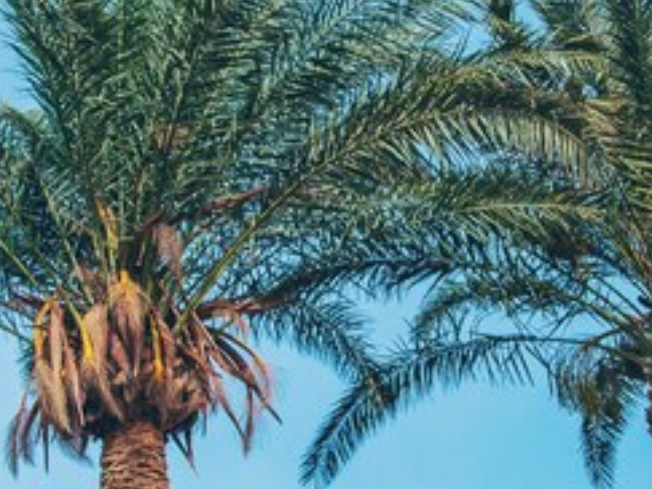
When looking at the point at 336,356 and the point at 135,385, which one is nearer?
the point at 135,385

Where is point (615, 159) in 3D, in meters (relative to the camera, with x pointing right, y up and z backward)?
(2.67, 0.78, -24.58)

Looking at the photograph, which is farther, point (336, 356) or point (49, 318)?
point (336, 356)

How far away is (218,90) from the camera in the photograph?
77.8 feet

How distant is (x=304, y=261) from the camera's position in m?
25.2

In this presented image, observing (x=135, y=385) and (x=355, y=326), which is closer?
(x=135, y=385)

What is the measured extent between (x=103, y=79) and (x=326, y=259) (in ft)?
10.1

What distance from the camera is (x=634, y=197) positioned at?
80.6 ft

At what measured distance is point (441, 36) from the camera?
80.6ft

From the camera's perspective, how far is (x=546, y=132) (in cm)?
2358

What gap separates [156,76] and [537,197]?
3612 millimetres

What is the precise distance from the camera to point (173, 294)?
77.7 feet

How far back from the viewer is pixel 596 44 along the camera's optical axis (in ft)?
87.2

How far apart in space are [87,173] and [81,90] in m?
0.73

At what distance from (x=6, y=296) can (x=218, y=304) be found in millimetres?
1919

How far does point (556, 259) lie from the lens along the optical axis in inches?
1001

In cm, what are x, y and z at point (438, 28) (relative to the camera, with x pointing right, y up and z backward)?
(104, 199, -2464)

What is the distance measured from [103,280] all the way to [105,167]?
39.0 inches

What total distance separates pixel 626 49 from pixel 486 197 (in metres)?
2.08

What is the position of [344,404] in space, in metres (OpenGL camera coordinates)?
(0.20, -1.68, -28.19)

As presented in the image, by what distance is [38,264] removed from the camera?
78.2 ft
